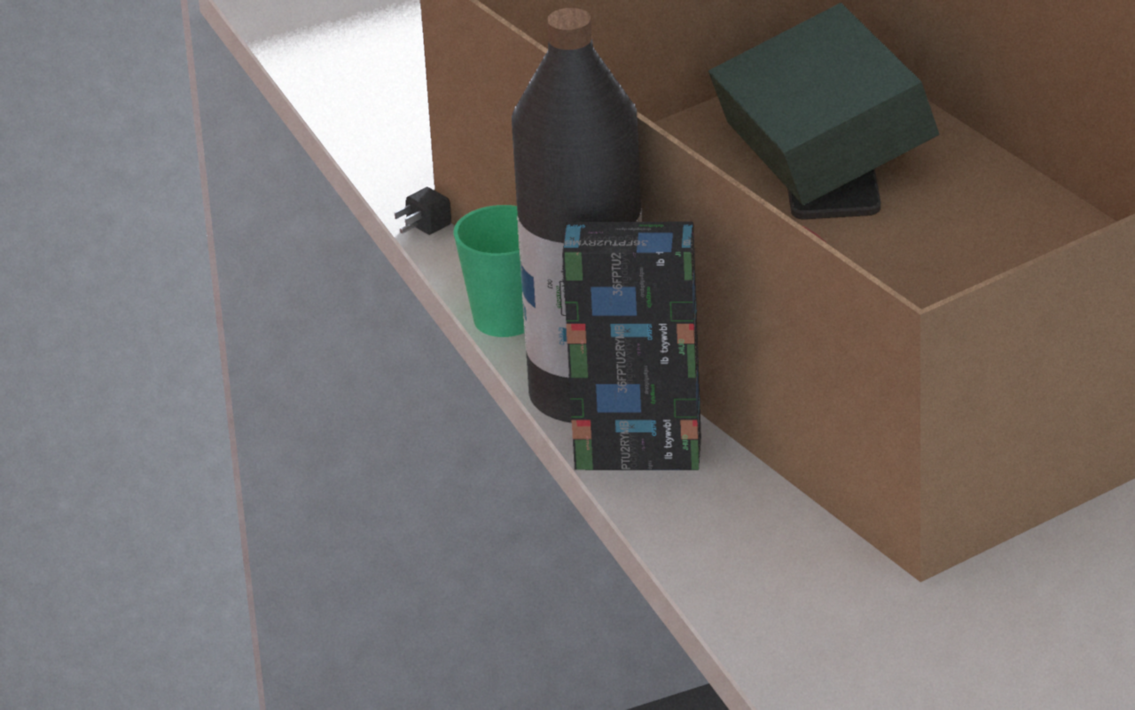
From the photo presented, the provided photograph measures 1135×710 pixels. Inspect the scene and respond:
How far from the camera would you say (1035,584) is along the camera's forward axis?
2945mm

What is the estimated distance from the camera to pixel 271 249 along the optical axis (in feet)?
12.646

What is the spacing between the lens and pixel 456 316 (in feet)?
10.649

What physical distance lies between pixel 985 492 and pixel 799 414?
0.146 meters

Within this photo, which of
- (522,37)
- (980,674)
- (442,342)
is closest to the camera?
(980,674)

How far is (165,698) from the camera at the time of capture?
4.366m

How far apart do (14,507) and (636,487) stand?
5.625ft

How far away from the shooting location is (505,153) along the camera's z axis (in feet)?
10.611

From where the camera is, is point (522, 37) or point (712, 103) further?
point (712, 103)

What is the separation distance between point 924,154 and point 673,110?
0.686ft

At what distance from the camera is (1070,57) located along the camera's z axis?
327.7cm

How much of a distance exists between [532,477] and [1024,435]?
121.8 centimetres

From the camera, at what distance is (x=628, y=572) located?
9.901 feet

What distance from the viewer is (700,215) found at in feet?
9.915

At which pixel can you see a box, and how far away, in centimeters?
[824, 103], 332.9 centimeters

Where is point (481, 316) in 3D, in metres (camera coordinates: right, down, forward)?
(-0.063, -0.029, 3.214)

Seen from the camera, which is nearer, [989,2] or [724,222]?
[724,222]

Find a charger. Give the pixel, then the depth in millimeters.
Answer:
[426, 211], 3325 millimeters

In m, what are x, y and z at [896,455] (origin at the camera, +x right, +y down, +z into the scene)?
(0.222, 0.068, 2.918)
